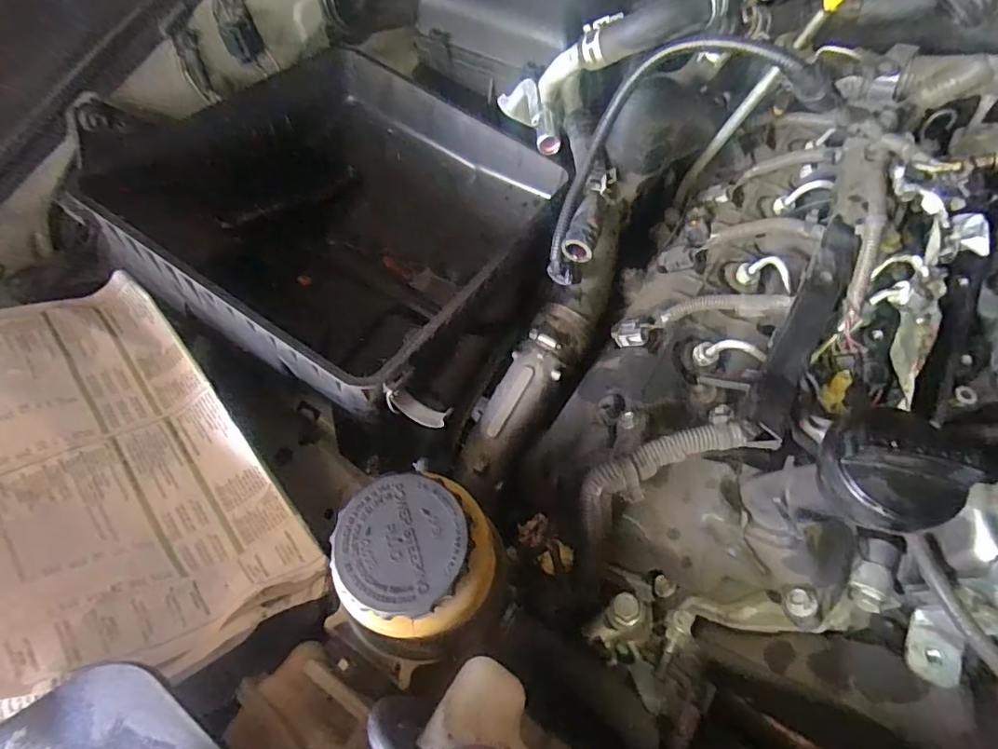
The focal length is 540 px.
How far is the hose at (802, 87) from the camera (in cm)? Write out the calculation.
Opposite edges: (546, 271), (828, 79)
Actual span ≈ 24.8 cm
Span in pixels = √((828 - 546)² + (271 - 79)²) = 341 px
Depth = focal length · actual span / span in pixels = 540 · 24.8 / 341 = 39.3 cm
